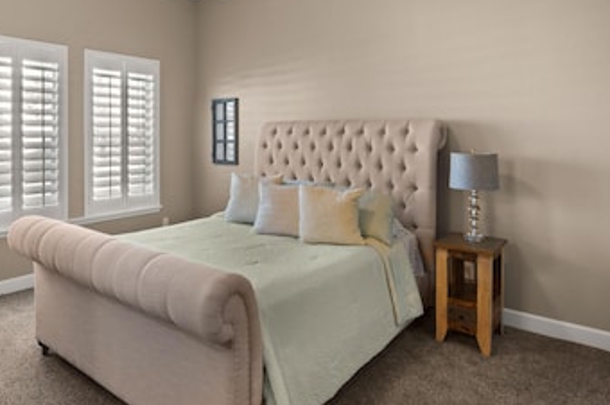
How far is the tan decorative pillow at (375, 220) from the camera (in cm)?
303.9
